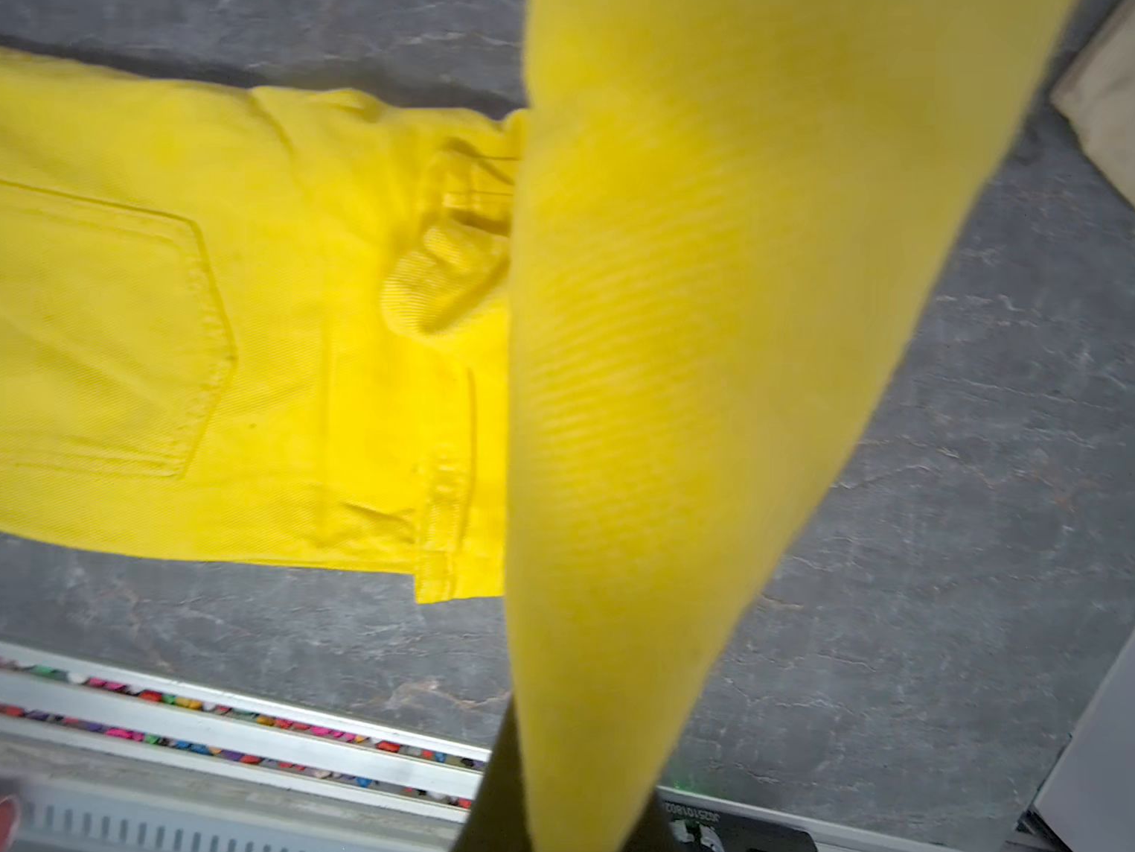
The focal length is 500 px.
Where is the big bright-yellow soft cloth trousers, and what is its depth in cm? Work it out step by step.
Position in the image: (175, 321)
Edges: (139, 555), (199, 84)
Apparent size = √((199 - 139)² + (555 - 84)²) = 475 px
True size ≈ 21.4 cm
Depth = focal length · true size / apparent size = 500 · 21.4 / 475 = 22.5 cm
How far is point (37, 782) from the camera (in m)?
0.297
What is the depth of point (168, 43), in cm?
22.3
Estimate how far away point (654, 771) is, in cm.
7.3
